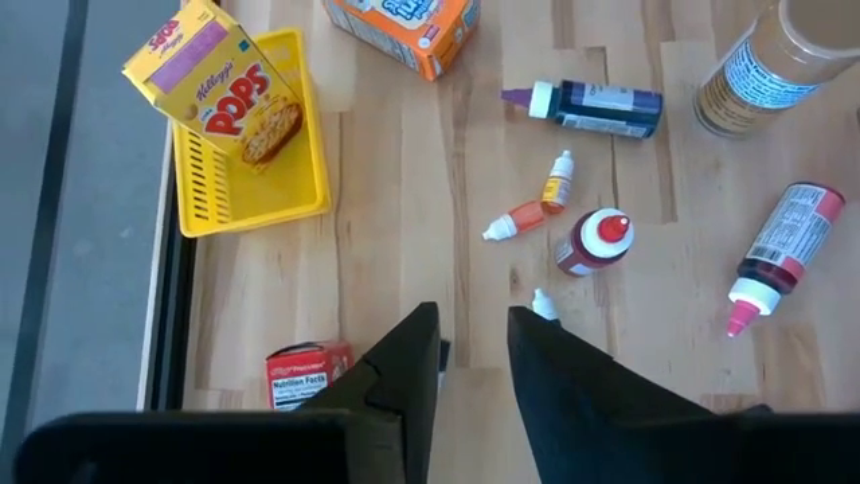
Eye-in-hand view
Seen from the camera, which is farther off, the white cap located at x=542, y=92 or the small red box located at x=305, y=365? The white cap.
